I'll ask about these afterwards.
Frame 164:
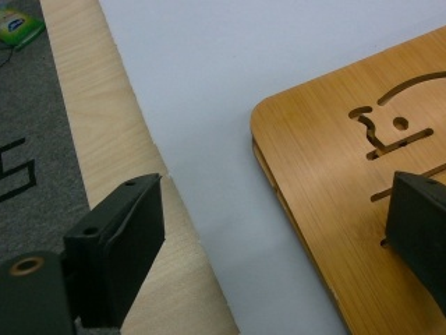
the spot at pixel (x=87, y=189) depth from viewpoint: 6.5 inches
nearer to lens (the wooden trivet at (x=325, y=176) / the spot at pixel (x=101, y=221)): the spot at pixel (x=101, y=221)
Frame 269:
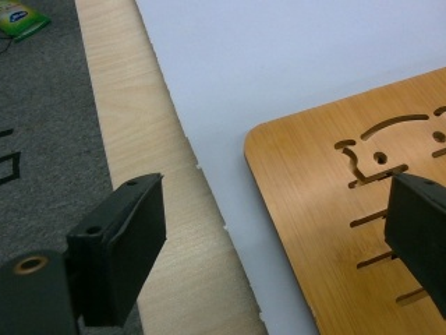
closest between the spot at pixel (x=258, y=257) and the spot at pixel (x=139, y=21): the spot at pixel (x=258, y=257)
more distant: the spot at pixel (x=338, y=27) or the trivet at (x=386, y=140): the spot at pixel (x=338, y=27)
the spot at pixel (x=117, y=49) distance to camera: 8.6 inches
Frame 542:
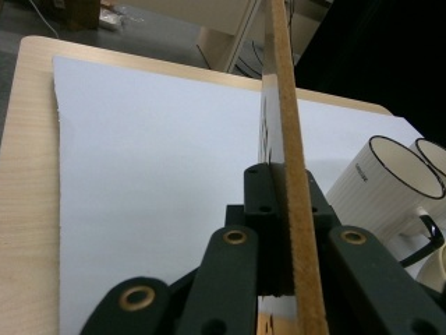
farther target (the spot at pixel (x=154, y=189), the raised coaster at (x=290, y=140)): the spot at pixel (x=154, y=189)
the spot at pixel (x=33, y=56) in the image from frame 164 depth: 48.1 inches
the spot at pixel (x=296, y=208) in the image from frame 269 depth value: 4.9 inches
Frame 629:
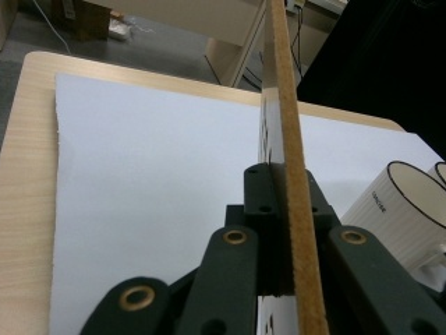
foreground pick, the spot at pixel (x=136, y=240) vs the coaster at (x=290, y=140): the coaster at (x=290, y=140)
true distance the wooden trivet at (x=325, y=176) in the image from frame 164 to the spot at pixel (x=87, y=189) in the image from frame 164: 4.8 inches
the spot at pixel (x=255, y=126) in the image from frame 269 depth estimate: 6.1 inches
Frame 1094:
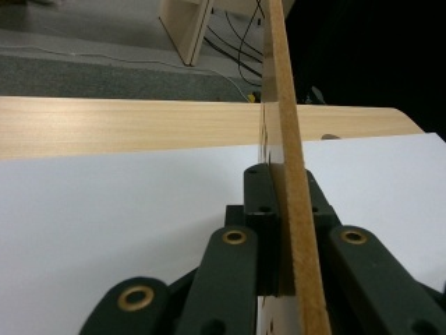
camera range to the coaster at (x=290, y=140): 3.0 inches
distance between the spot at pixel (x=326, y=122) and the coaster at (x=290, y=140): 14.1 inches
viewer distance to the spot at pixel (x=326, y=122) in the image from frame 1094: 16.0 inches
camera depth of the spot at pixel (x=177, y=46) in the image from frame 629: 87.5 inches
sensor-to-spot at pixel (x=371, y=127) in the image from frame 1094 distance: 17.3 inches
